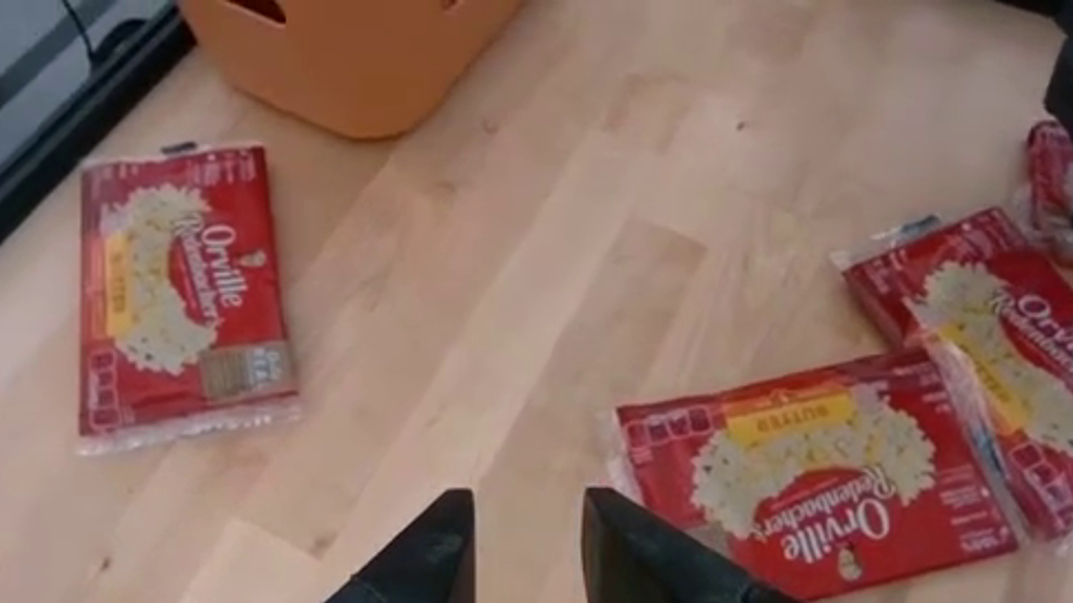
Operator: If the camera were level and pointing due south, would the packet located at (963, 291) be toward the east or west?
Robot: West
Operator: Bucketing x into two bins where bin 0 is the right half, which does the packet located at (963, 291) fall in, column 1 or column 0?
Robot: Column 0
